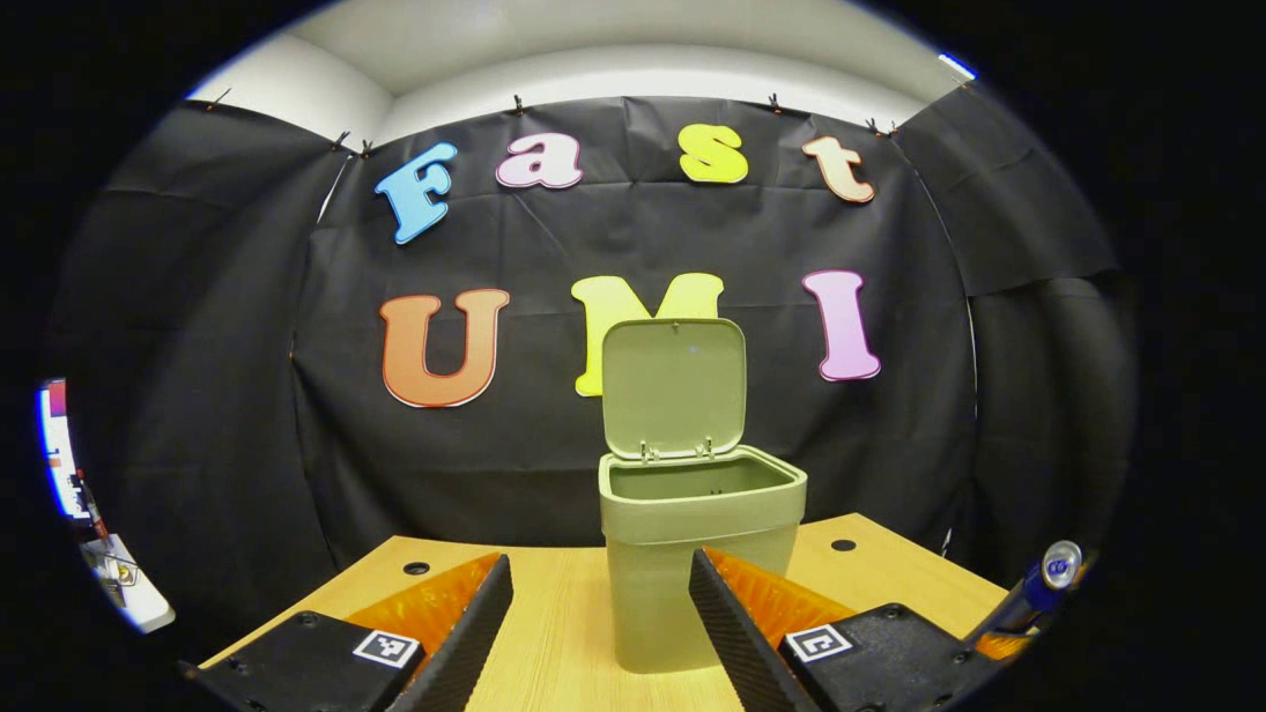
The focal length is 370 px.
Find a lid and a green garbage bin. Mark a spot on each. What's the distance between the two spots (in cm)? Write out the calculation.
Lid: pixel (672, 358), depth ≈ 42.6 cm
Green garbage bin: pixel (733, 514), depth ≈ 26.6 cm
Gap in the image plane ≈ 16.1 cm
Depth gap = 42.6 - 26.6 = 16.0 cm
Straight-line distance = √(gap in the image plane² + depth gap²) = √(16.1² + 16.0²) = 22.7 cm
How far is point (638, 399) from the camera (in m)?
0.435
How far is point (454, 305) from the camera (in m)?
0.729
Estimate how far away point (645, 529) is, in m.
0.272
